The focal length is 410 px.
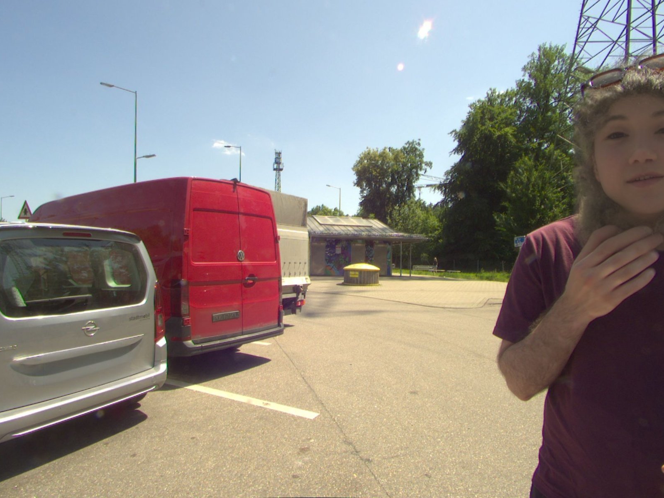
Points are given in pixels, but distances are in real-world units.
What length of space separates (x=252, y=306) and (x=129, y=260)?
81.7 inches

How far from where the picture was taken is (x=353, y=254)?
30077 mm

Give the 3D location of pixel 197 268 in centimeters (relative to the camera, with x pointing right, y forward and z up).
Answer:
(-164, 487, -23)

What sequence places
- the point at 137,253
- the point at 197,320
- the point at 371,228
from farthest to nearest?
the point at 371,228 > the point at 197,320 > the point at 137,253

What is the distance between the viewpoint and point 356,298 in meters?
15.9

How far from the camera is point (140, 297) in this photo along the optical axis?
12.4ft

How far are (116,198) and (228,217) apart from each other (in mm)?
1759

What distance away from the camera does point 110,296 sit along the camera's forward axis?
11.6ft

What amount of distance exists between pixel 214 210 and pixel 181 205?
43 cm

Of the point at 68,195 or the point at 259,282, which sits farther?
the point at 68,195

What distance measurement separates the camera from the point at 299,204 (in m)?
9.33

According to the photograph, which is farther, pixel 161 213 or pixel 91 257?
pixel 161 213

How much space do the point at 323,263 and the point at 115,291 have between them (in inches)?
1025

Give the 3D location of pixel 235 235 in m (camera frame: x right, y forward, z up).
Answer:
(-1.30, 5.42, 0.18)

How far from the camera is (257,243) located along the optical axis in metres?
5.78

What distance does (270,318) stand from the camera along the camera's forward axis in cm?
594

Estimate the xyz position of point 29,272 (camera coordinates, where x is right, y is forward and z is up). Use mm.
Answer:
(-2434, 3140, -177)

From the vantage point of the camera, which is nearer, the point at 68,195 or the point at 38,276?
the point at 38,276

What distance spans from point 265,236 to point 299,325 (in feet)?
13.0

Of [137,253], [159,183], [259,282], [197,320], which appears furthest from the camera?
[259,282]

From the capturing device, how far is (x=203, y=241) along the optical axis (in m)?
4.99

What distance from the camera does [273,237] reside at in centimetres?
610

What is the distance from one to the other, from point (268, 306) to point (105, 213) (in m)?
2.72
